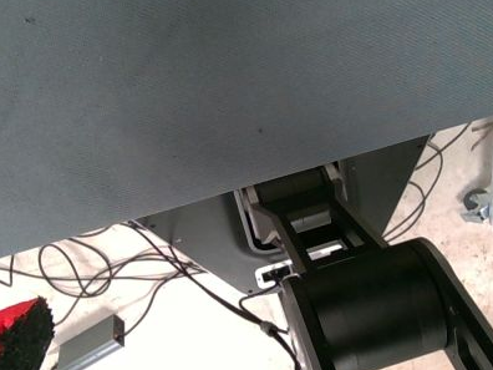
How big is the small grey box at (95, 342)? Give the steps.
Actual size ≈ 22.9 cm
Opposite edges: (57, 365), (124, 326)
Size in pixels = √((124 − 57)² + (365 − 326)²) = 78 px
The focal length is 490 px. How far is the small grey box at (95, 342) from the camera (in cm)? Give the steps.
Depth = focal length × actual size / size in pixels = 490 × 22.9 / 78 = 143.9 cm
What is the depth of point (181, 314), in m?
1.451
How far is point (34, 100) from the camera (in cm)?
17.7
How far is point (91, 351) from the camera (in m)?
1.372
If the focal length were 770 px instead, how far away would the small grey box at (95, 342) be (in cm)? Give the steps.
Depth = focal length × actual size / size in pixels = 770 × 22.9 / 78 = 226.1 cm
